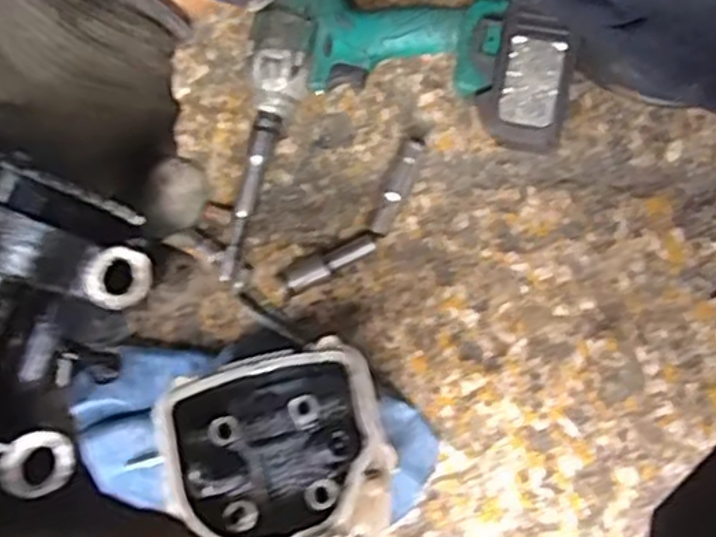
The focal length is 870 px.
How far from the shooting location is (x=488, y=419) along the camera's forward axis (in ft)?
2.050

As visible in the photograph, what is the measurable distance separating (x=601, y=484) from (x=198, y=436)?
276mm

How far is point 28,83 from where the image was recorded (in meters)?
0.255

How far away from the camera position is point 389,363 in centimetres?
64.2

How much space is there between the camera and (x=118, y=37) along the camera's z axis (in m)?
0.277

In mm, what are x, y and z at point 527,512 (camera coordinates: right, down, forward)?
(117, 165, 609)

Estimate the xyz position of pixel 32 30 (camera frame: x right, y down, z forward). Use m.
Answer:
(-0.094, -0.069, 0.251)

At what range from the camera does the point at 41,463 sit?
0.246m

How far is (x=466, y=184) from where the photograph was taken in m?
0.673

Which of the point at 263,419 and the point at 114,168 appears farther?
the point at 263,419

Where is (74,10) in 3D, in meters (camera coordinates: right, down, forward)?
(-0.086, -0.080, 0.264)

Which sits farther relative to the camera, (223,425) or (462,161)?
(462,161)

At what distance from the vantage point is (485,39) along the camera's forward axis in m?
0.605

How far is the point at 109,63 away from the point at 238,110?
430mm

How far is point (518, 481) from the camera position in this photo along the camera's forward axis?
614 mm

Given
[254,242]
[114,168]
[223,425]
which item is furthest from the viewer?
[254,242]

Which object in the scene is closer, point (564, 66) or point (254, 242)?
point (564, 66)

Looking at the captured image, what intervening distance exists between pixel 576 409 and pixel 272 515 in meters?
0.221

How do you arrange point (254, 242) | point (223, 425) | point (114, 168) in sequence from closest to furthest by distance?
point (114, 168)
point (223, 425)
point (254, 242)

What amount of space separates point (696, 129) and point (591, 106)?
0.083 metres

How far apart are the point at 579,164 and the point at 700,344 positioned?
16.1 cm

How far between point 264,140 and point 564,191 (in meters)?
0.236

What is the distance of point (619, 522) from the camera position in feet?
1.972
